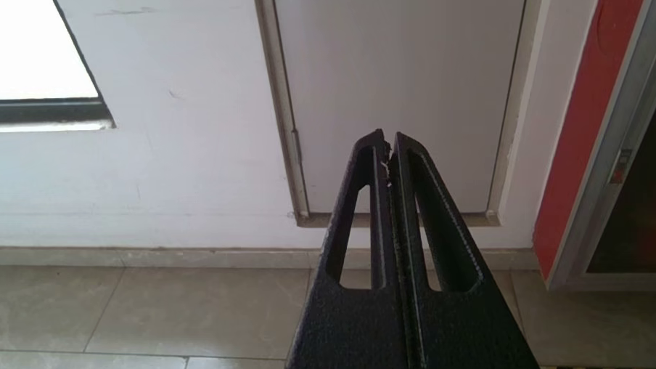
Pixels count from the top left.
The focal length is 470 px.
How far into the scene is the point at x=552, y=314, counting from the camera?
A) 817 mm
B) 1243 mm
B) 1243 mm
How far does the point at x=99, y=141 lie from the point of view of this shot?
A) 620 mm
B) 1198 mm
B) 1198 mm
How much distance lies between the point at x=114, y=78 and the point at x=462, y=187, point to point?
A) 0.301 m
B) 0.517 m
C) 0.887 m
C) 0.887 m
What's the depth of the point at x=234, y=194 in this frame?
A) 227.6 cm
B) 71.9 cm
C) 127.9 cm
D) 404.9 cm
C) 127.9 cm
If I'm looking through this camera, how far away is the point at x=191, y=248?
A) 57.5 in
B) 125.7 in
A) 57.5 in
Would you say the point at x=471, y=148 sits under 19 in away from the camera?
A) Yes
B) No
B) No
